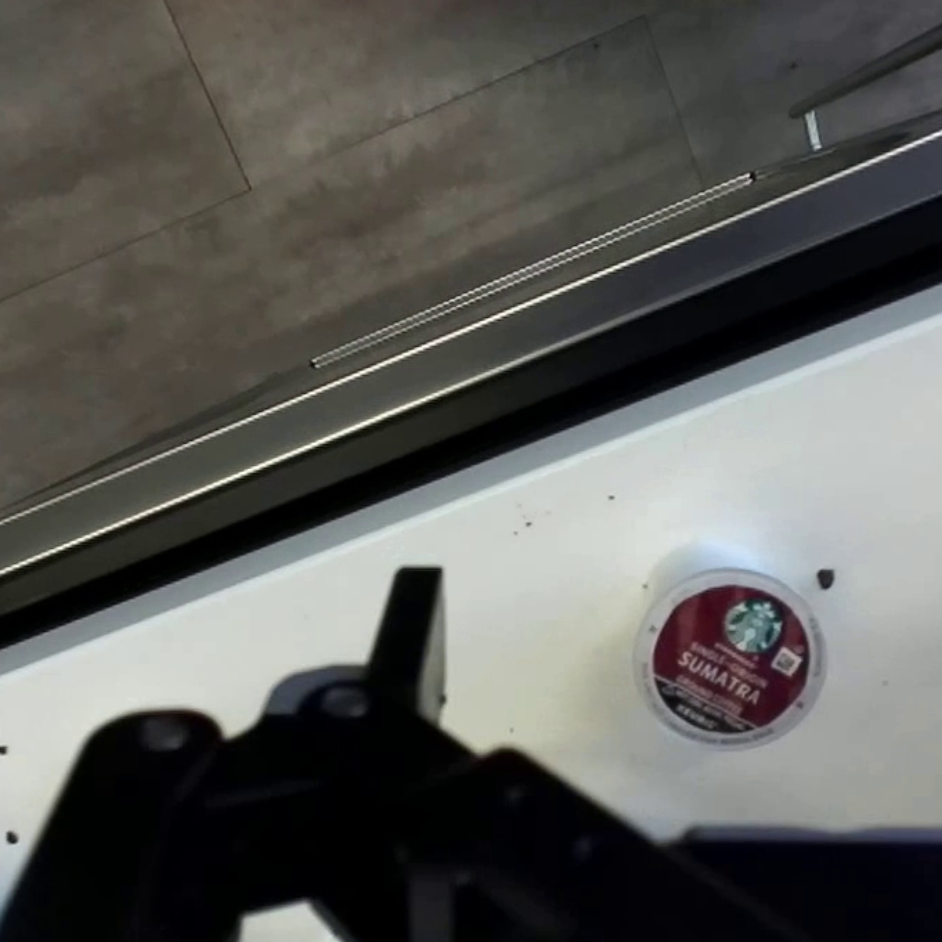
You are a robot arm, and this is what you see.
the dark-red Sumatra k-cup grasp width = 5 centimetres
